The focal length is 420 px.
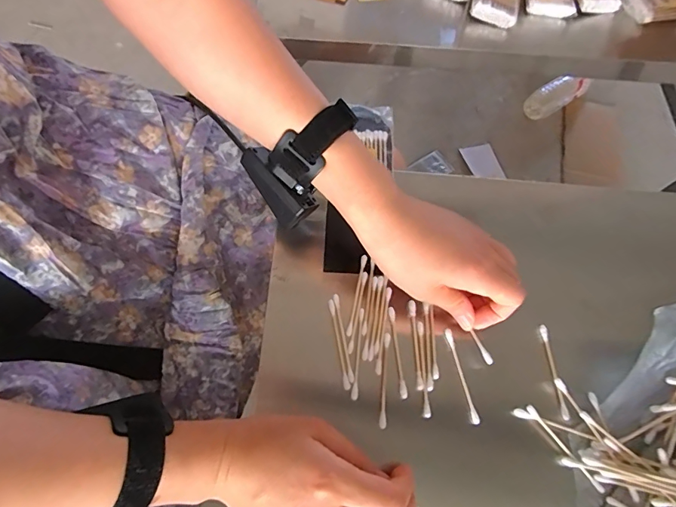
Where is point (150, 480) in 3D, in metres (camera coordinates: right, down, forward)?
(-0.106, 0.127, 0.228)

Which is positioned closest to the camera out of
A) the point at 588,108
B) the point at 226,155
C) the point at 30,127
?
the point at 30,127

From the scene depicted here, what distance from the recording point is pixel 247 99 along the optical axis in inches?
10.94

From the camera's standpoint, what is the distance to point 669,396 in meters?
0.334

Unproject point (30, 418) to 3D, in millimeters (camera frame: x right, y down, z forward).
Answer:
(-157, 84, 201)

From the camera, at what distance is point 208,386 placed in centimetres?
39.3

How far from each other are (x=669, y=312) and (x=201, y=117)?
1.314ft

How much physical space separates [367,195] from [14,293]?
0.271 metres

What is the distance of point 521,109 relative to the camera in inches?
44.83

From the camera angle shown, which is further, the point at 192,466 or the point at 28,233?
the point at 28,233

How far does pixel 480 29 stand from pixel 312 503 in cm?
55.1

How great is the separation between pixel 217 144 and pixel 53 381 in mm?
234

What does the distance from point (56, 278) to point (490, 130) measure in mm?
1034

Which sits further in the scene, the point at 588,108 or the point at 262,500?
the point at 588,108

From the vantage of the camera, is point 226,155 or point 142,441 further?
point 226,155

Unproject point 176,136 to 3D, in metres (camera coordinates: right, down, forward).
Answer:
(-0.145, -0.104, 0.364)

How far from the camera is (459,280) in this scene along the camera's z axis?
0.983 feet

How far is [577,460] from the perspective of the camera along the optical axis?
12.70 inches

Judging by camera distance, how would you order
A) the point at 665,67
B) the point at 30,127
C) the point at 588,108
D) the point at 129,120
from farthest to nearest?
the point at 588,108, the point at 665,67, the point at 129,120, the point at 30,127

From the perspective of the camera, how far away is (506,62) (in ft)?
3.847

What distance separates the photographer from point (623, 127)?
3.840 feet

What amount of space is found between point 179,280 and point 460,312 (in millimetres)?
244

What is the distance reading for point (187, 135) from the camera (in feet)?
1.200
